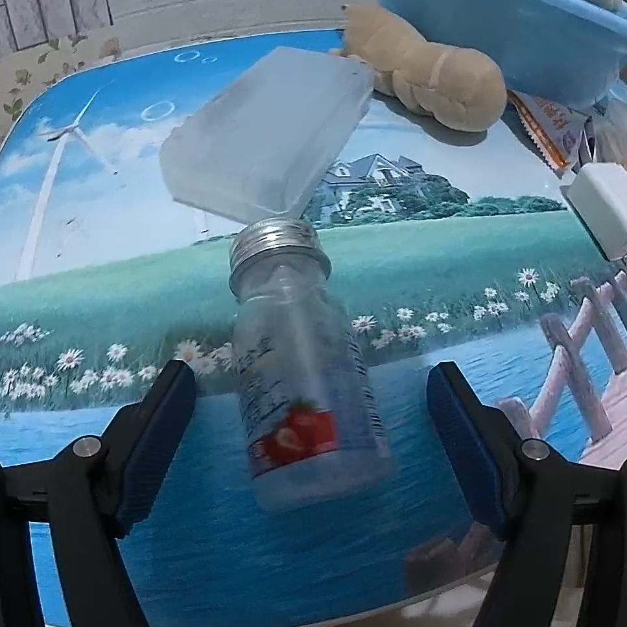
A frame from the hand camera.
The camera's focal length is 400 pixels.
Q: To wedge a folded napkin into the gap between the tan plush toy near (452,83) and the small bottle near (315,435), which side of the tan plush toy should it go against, from the camera's view: right or left?
A: left
Q: If the image is revealed gradually from the bottom up, which of the tan plush toy or the small bottle near (315,435) appears first?
A: the small bottle
Q: Starting from the middle of the photo, should the arm slide left or right to touch the tan plush toy?
A: right
Q: If the arm drove the camera straight at either of the tan plush toy or the small bottle near (315,435) at the same speed, which would leave more time to stop before impact?
A: the tan plush toy
Q: With fake shallow focus locked on the nearest part of the scene, which of the tan plush toy or the small bottle near (315,435) would look softer?
A: the tan plush toy
Q: Sweeping your gaze down the frame from its upper edge, which would you notice first, the small bottle near (315,435) or the tan plush toy?
A: the tan plush toy
